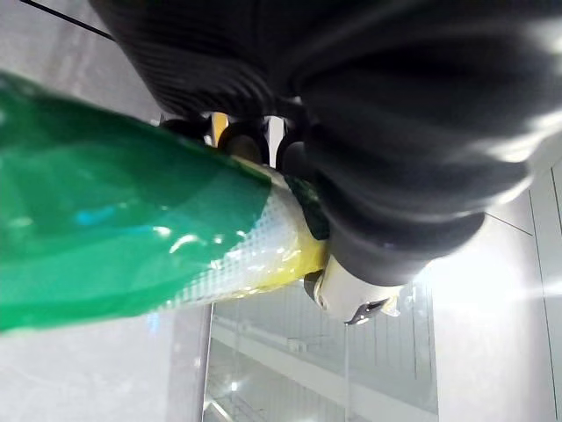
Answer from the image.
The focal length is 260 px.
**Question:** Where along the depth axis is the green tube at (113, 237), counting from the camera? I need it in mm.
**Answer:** The depth is 46 mm.

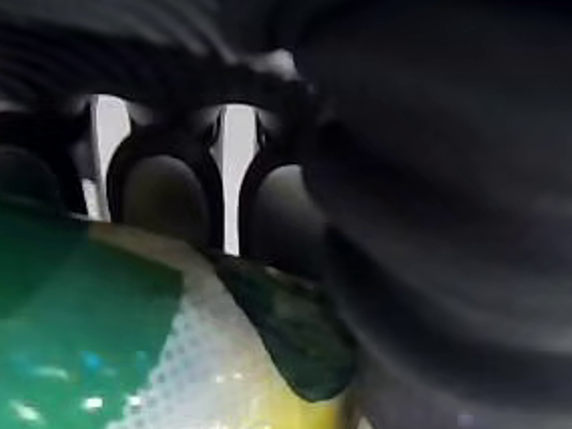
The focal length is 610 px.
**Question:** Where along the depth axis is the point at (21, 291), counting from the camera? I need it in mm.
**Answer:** The depth is 53 mm.

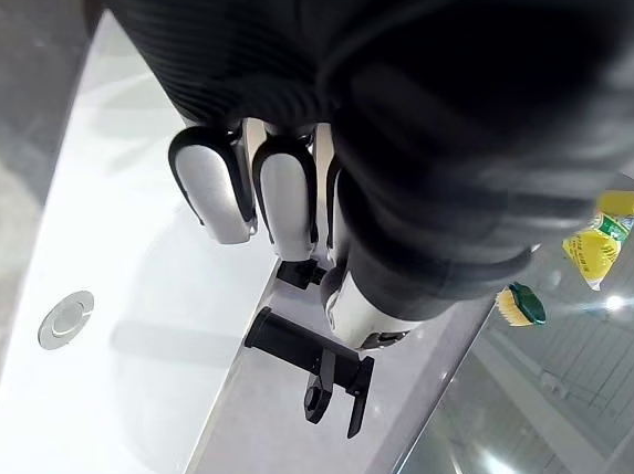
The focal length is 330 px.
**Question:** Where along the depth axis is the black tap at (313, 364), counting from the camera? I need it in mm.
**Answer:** The depth is 485 mm.

